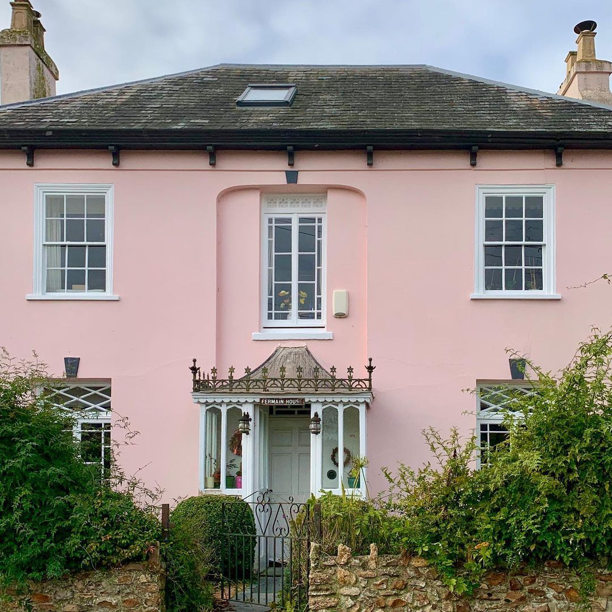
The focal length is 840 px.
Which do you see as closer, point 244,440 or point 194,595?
point 194,595

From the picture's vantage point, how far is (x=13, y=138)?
44.3ft

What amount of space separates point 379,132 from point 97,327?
5476 millimetres

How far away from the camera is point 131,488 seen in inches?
354

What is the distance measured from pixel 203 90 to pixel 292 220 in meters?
3.36

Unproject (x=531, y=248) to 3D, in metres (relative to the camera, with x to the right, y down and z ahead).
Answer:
(3.67, -0.94, 13.67)

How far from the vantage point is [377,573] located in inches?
330

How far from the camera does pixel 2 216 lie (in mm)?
13695

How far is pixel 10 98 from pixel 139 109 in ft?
9.84

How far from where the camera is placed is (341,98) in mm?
15133

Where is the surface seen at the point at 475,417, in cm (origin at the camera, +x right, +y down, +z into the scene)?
(268, 176, 1332)

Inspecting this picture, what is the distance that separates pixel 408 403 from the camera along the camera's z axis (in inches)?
523

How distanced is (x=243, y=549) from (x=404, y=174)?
6715 mm

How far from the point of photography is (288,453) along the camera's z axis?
1366 centimetres

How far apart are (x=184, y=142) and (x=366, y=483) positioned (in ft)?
20.0

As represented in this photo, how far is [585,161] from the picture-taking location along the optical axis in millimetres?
13656

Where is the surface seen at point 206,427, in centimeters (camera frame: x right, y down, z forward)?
(-151, 185, 1279)

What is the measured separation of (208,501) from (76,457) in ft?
11.8

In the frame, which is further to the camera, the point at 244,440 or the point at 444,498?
the point at 244,440

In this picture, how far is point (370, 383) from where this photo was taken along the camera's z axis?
41.3 feet

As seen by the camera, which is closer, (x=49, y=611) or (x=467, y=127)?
(x=49, y=611)
